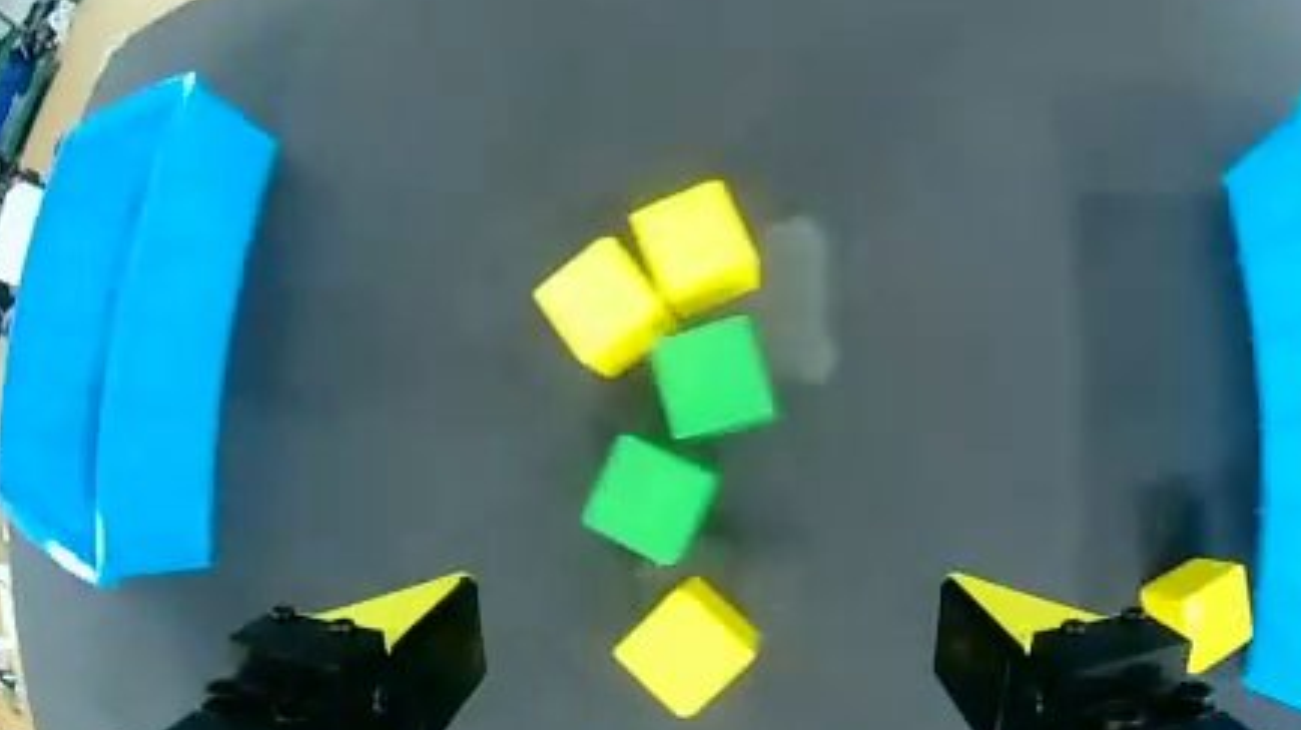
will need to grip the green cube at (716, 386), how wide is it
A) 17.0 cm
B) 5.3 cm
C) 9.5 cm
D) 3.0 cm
D
